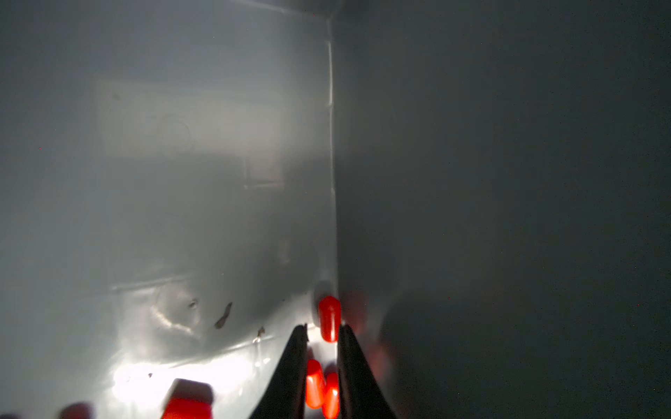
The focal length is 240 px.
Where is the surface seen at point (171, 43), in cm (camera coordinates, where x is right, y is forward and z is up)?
(-5.4, 8.3, 5.4)

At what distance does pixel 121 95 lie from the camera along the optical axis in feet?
0.260

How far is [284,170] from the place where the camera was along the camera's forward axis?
0.336 ft

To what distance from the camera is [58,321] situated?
0.078 meters

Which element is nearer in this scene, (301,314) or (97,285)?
(97,285)

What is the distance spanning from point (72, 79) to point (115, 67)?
0.041 feet

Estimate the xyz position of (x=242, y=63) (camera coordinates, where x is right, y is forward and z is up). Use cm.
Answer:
(-3.2, 9.3, 5.2)

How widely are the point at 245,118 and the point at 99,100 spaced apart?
0.046 m

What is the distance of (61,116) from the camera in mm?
74

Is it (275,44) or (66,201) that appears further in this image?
(275,44)

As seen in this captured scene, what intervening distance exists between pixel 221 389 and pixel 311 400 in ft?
0.133

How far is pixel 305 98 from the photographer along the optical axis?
4.05 inches

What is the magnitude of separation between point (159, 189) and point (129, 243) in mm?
20

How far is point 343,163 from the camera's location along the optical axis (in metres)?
0.104

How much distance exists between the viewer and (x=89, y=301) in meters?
0.080

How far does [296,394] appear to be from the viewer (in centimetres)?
6.4
